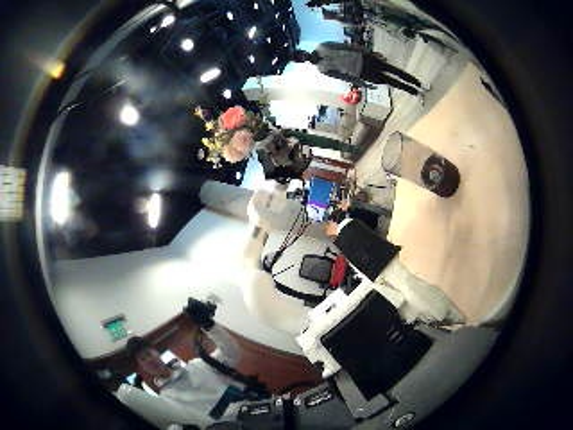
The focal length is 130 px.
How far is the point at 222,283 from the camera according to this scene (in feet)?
5.330

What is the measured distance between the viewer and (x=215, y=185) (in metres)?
2.786

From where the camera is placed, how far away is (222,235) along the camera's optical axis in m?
2.439

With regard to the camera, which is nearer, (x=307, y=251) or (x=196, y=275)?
(x=196, y=275)

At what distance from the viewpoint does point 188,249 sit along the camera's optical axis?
2031 mm

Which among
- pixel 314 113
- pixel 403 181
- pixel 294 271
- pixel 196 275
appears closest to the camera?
pixel 403 181

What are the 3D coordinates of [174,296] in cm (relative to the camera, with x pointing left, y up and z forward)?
(134.1, -105.7, 120.3)

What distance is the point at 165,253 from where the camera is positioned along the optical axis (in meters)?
1.817

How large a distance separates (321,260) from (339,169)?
10.121 feet

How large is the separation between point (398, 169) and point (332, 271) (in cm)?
210.7

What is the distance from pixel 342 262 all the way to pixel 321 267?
1.565 ft

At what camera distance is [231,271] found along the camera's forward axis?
72.31 inches

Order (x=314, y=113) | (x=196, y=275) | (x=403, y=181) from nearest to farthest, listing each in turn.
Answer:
(x=403, y=181), (x=196, y=275), (x=314, y=113)

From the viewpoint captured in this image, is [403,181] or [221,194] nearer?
[403,181]

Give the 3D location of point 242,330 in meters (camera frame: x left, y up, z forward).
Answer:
(0.432, -1.295, 1.128)

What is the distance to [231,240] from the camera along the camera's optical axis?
236.6 cm

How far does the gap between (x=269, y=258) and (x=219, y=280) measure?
1655mm

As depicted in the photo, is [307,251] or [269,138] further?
[307,251]

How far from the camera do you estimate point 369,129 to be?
224.8cm

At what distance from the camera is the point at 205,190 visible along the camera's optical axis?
275.2cm

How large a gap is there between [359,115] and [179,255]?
416.4 cm

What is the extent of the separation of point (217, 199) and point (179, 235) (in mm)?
1076

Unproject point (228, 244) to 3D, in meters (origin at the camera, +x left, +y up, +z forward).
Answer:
(0.965, -0.588, 2.281)
